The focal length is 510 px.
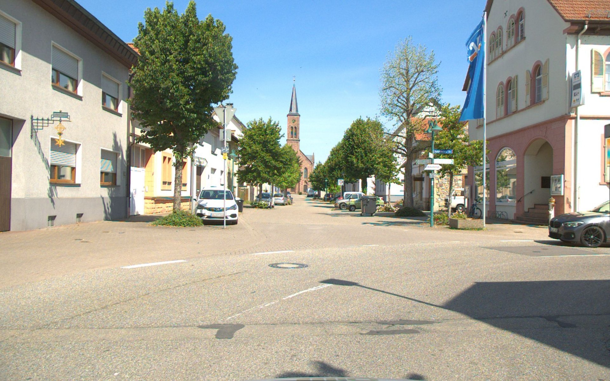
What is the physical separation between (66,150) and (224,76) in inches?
241

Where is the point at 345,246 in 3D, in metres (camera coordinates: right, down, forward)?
(0.96, 1.52, 13.91)

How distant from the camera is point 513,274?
31.0 ft

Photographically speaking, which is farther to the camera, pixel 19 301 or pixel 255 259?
pixel 255 259

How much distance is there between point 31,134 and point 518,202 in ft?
74.4

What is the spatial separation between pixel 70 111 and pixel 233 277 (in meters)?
12.4

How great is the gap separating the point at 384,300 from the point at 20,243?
979cm

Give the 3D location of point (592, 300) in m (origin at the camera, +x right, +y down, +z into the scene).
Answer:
(3.97, 1.52, 7.21)

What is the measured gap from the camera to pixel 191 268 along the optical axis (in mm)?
9386

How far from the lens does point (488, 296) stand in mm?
7477

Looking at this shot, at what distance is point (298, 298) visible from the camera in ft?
23.7

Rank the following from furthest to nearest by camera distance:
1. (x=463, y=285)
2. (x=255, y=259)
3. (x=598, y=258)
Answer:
(x=598, y=258) → (x=255, y=259) → (x=463, y=285)

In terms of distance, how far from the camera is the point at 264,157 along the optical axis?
49575mm

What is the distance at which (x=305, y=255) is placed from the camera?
11.7 m

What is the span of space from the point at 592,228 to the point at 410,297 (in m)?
10.0

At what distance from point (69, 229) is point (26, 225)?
1.69 m

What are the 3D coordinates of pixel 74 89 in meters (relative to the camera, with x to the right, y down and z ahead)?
(-8.60, -3.42, 18.76)

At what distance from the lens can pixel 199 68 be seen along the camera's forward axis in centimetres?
1842

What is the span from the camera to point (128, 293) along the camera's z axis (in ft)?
23.6

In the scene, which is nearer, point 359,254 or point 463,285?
point 463,285

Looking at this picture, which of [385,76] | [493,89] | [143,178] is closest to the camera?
[143,178]

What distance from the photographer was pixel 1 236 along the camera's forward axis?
13.9m

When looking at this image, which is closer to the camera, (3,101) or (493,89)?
(3,101)
